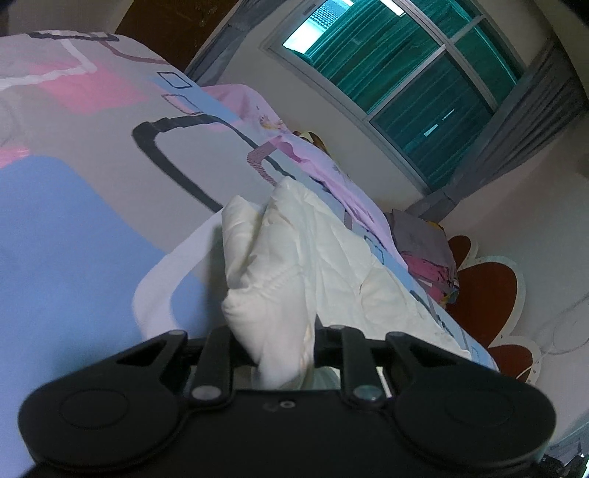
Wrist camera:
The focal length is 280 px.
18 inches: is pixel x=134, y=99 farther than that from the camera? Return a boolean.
False

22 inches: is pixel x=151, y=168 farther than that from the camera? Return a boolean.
False

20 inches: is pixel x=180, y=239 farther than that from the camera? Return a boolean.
False

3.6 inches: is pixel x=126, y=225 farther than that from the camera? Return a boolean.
True

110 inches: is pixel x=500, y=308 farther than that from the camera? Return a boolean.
False

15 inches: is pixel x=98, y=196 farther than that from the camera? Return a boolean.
False

